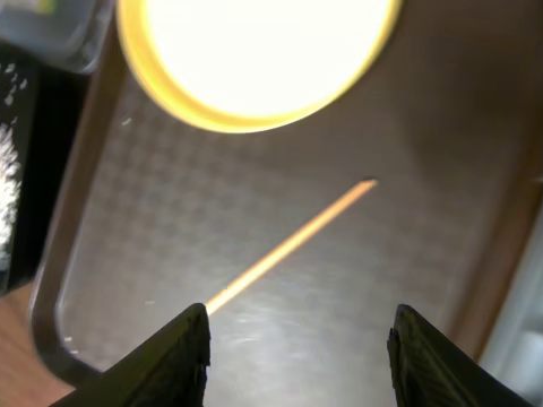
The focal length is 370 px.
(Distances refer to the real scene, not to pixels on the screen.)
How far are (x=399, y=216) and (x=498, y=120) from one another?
8.2 cm

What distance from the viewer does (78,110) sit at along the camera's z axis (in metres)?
0.288

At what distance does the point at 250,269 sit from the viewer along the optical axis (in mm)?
259

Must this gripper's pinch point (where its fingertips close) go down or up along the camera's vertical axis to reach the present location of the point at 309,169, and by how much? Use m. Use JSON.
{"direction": "up", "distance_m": 0.057}

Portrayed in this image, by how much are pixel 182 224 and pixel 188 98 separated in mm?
89

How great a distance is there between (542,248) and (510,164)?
0.054 meters

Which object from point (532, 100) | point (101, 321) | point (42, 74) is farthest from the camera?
point (101, 321)

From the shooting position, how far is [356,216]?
23.8 cm

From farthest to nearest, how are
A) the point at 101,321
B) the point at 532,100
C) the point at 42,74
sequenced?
1. the point at 101,321
2. the point at 42,74
3. the point at 532,100

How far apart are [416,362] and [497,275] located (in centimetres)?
17.4

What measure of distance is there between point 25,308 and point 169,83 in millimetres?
223

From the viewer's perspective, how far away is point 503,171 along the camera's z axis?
0.211 m

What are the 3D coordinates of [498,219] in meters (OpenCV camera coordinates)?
(0.138, 0.010, 0.213)

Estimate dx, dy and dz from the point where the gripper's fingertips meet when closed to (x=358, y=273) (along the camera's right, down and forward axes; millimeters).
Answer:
(51, 11, 144)

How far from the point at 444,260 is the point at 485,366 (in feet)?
0.206

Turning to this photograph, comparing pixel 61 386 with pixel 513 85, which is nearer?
pixel 513 85

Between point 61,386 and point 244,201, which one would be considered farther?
point 61,386

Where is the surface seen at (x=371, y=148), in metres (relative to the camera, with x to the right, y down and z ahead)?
(0.065, -0.035, 0.233)

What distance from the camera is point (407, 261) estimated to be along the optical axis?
0.230 m

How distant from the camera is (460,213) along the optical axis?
220 mm

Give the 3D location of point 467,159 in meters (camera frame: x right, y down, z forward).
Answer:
(0.121, -0.027, 0.217)

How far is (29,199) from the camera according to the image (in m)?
0.270

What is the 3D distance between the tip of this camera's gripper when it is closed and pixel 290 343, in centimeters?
17.0

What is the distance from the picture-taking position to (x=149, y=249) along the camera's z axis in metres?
0.280

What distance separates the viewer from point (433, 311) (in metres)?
0.226

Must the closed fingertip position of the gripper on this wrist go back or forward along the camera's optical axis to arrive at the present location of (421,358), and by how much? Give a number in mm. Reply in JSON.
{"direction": "back", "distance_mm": 24}
